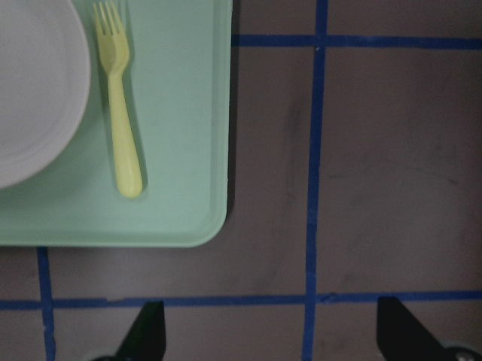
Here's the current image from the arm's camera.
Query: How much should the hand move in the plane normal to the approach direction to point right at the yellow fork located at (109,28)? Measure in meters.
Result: 0.12 meters to the left, then 0.17 meters up
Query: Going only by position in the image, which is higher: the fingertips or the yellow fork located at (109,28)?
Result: the yellow fork located at (109,28)
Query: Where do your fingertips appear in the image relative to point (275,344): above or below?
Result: above
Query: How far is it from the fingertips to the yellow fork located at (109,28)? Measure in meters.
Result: roughly 0.25 meters
